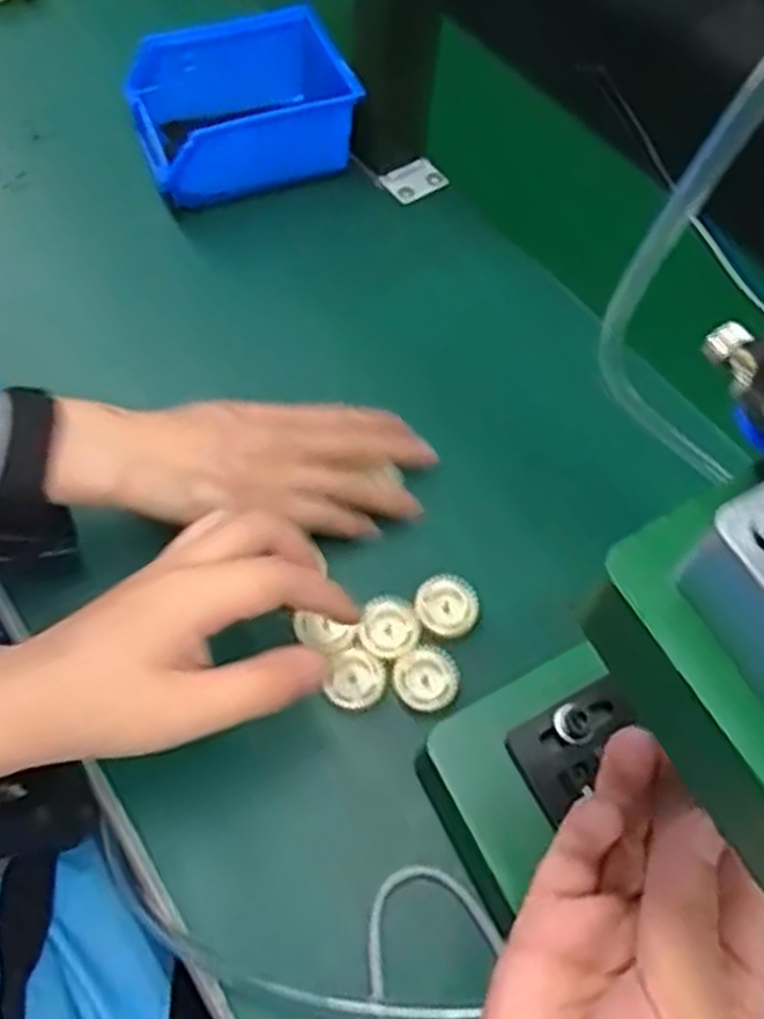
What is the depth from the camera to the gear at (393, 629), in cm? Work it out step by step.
Edge pixels: (389, 596), (389, 662)
Actual span across the line of sight: about 3.4 cm
Span in the image = 662 - 596 = 66 px
Focal length: about 900 px
Distance from the camera = focal length * actual span / span in the image = 900 * 3.4 / 66 = 46.4 cm
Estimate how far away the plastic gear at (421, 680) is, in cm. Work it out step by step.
Edge pixels: (390, 680), (460, 680)
Actual span across the line of sight: about 3.4 cm
Span in the image = 460 - 390 = 70 px
Distance from the camera = focal length * actual span / span in the image = 900 * 3.4 / 70 = 43.7 cm
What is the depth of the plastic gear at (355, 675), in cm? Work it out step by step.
Edge pixels: (354, 647), (354, 712)
Actual span across the line of sight: about 3.2 cm
Span in the image = 712 - 647 = 65 px
Distance from the camera = focal length * actual span / span in the image = 900 * 3.2 / 65 = 44.3 cm
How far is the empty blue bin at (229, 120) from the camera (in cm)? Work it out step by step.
Edge pixels: (136, 133), (357, 77)
Actual span across the line of sight: about 15.7 cm
Span in the image = sqrt((357 - 136)^2 + (133 - 77)^2) = 228 px
Distance from the camera = focal length * actual span / span in the image = 900 * 15.7 / 228 = 62.0 cm
